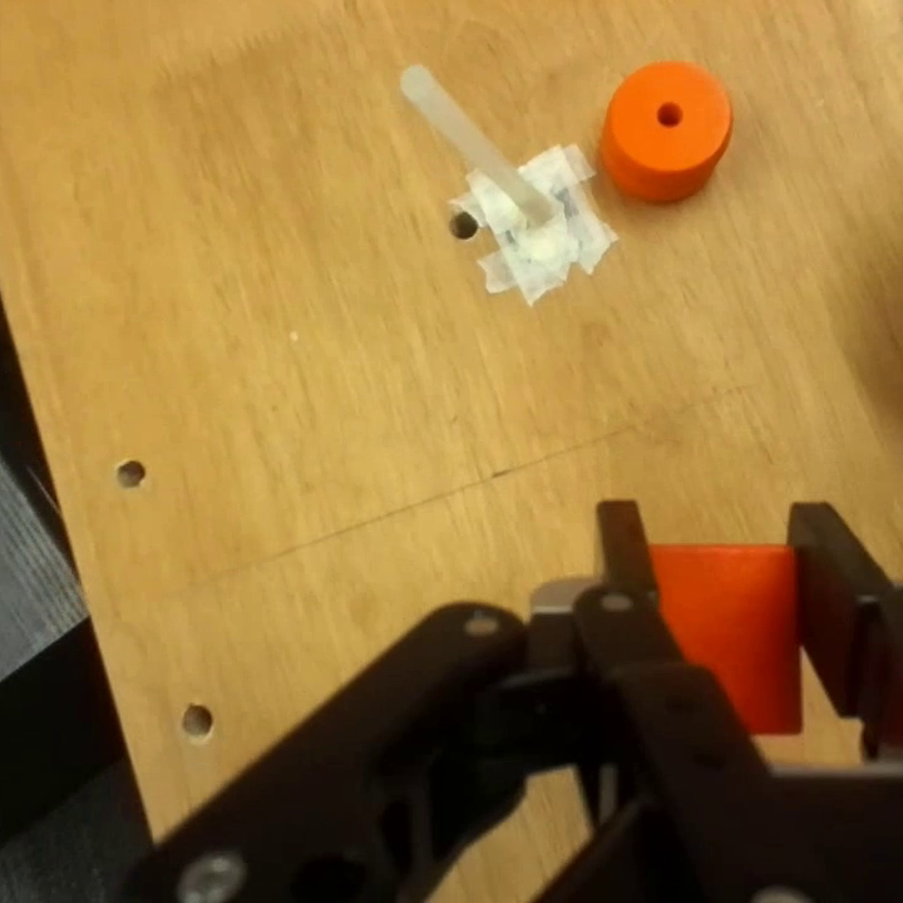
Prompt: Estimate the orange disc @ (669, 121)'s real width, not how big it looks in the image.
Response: 3.6 centimeters

